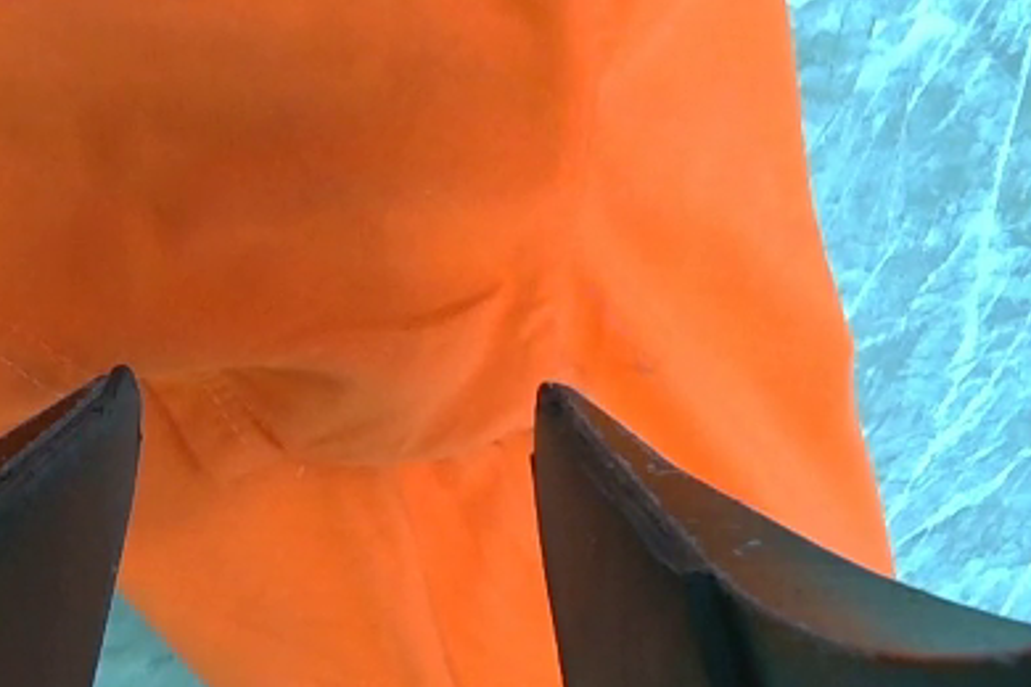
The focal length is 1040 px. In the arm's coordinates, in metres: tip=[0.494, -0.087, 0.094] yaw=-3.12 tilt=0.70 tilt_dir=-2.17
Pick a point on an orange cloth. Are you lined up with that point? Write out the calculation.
Orange cloth: pixel (276, 22)
Where the gripper would land if lowered vertically: (214, 281)
Error right in the image ≈ 0.014 m
Error up in the image ≈ 0.048 m
Image right, in the arm's axes = (cos(yaw), sin(yaw)) = (cos(-3.12), sin(-3.12)) = (-1.000, -0.022)
Image up, in the arm's axes = (-sin(yaw), cos(yaw)) = (0.022, -1.000)
Move = error right * image right + error up * image up = 0.014 * (-1.000, -0.022) + 0.048 * (0.022, -1.000) = (-0.013, -0.048) m
Target = tip + move = (0.494, -0.087) + (-0.013, -0.048) = (0.481, -0.135) m
Length of the move = sqrt((-0.013)^2 + (-0.048)^2) = 0.050 m
Lined up (within 0.02 m)? 0.050 >= 0.02, so no
